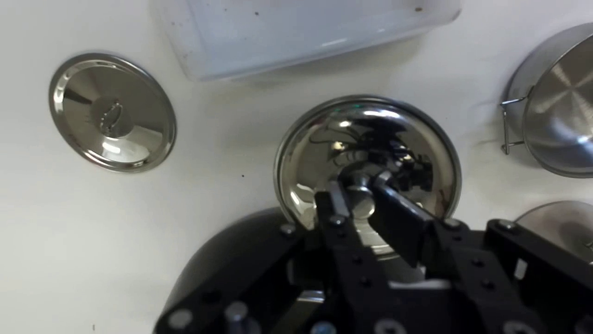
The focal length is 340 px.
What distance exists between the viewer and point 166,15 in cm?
23.9

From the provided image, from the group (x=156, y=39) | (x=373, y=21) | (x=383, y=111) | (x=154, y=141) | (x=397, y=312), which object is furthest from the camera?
(x=154, y=141)

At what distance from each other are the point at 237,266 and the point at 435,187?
110 millimetres

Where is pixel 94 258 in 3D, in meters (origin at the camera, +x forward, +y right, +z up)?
(0.356, -0.211, -0.094)

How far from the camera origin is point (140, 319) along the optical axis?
1.302 feet

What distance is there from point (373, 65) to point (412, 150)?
10.4 centimetres

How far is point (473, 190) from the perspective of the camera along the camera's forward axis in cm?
28.7

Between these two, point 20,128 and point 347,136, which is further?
point 20,128

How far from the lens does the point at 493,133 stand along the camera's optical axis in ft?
0.86

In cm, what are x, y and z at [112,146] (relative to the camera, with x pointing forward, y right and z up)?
(29.0, -15.7, 1.9)

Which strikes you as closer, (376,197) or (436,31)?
(376,197)

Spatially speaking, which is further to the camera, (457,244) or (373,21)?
(373,21)

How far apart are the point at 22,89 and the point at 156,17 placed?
132 mm

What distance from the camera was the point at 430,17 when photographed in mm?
221

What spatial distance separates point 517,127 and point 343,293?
0.722 ft

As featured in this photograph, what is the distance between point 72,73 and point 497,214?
14.51 inches

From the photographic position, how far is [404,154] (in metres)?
0.16

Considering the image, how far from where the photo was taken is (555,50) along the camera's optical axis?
0.715 feet

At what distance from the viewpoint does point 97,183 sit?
312 mm

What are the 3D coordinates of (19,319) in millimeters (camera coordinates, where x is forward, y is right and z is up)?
(412, -335, -183)

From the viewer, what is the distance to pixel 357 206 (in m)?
0.16

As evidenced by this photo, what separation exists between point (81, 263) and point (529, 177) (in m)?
0.44

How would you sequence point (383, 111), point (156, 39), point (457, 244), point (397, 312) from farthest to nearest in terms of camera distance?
1. point (156, 39)
2. point (383, 111)
3. point (457, 244)
4. point (397, 312)
